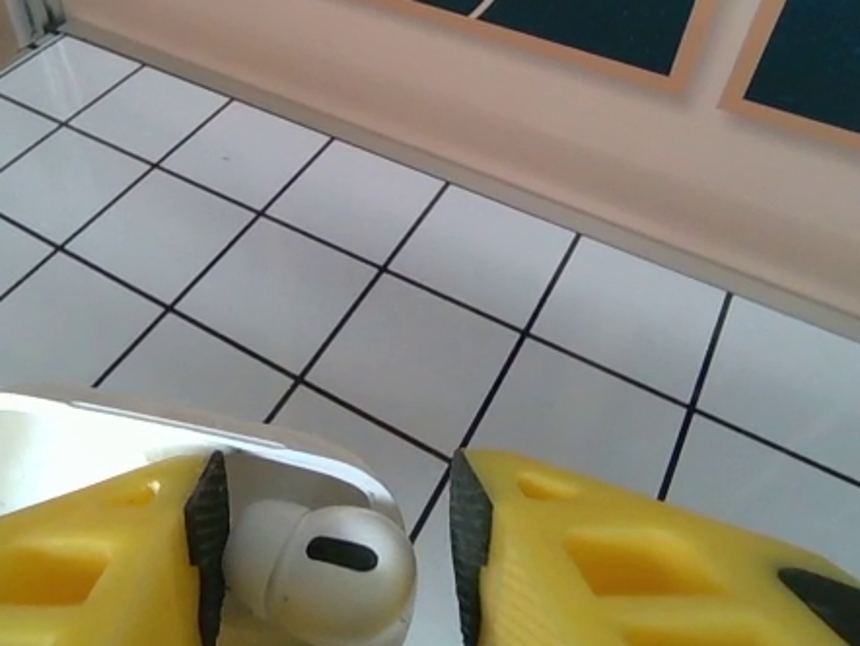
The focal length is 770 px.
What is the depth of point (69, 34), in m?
0.73
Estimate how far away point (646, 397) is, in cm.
43.7
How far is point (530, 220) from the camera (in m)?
0.54
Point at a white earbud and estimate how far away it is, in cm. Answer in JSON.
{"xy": [327, 573], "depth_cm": 8.5}
